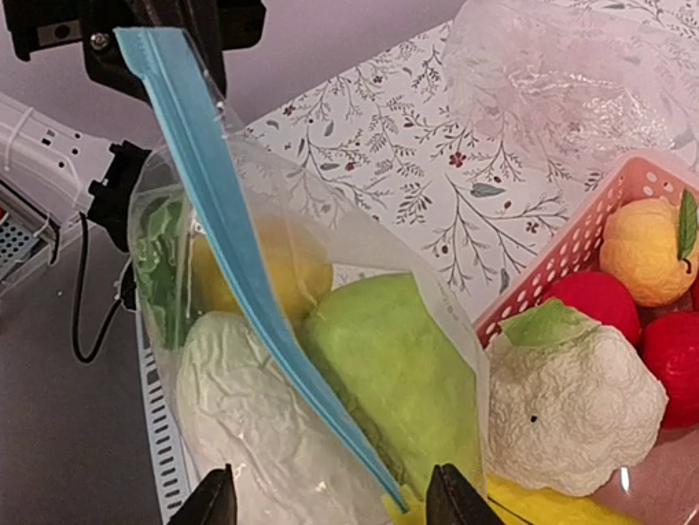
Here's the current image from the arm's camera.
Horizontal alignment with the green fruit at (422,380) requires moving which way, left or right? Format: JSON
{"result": "right"}
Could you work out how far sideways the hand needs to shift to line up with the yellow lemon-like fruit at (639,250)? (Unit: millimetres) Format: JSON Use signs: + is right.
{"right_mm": 203}
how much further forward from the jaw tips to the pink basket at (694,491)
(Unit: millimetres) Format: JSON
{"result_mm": 64}
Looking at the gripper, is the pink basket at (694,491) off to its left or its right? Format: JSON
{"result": "right"}
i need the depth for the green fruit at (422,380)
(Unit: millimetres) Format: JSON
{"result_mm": 128}
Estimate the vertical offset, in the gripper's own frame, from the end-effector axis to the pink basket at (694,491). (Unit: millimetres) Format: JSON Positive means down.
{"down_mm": 154}
